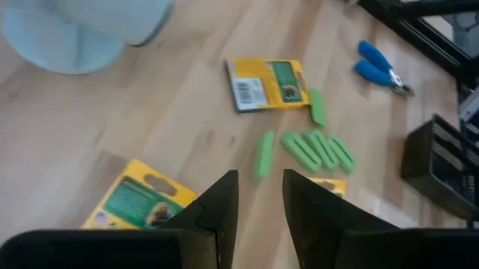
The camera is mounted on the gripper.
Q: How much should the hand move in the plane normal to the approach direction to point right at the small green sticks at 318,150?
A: 0.089 m to the right, 0.068 m down
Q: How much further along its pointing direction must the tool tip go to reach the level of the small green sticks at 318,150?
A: 0.193 m
